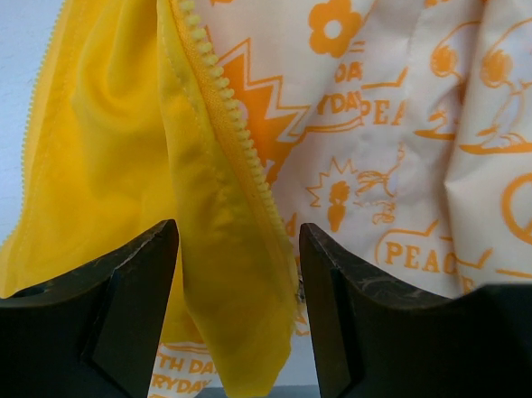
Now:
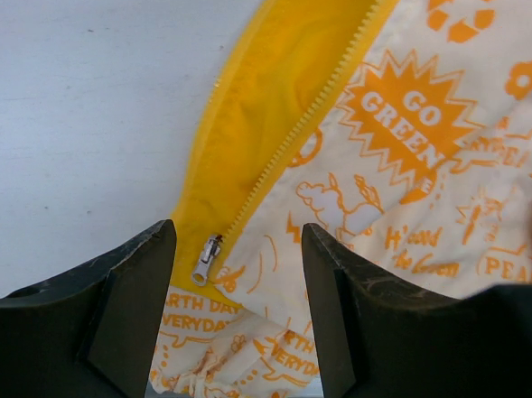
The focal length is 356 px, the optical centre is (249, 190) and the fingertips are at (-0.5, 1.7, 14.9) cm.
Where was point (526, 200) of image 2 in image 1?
[424, 165]
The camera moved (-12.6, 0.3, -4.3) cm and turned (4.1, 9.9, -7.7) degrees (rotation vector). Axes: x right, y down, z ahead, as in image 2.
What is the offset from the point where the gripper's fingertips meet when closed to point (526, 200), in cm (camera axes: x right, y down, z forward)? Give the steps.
In image 1: (424, 165)
Lens distortion: small
Corrected for the turn = (424, 165) rotated by (-4.1, -9.9, 7.7) degrees = (353, 209)
Shift in x = 353 − 526 = -173 px
Pixels from centre = 353 − 249 = 104 px
Depth = (focal length × move right − pixels from centre × move ahead) ÷ shift = (356 × (-12.6) − 104 × (-4.3)) ÷ (-173) = (-4485.6 − (-447.2)) ÷ (-173) = -4038.4 ÷ (-173) = 23.3 cm
Right of the camera ≈ 18.3 cm
Down from the camera ≈ 0.7 cm
Offset = (right, down, depth) − fingertips = (18.3, 0.7, 23.3) − (-0.5, 1.7, 14.9) = (18.8, -1.0, 8.4) cm
Would closing now pinch that exact spot? no
